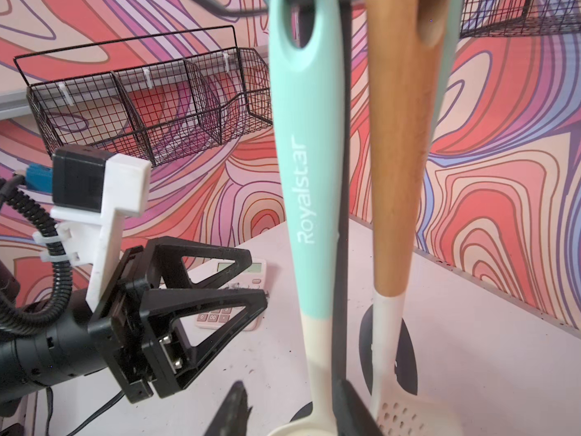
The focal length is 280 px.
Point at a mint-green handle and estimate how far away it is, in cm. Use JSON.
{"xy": [307, 72], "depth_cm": 6.2}
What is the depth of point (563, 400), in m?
0.355
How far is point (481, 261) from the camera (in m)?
0.536
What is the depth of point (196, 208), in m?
0.667
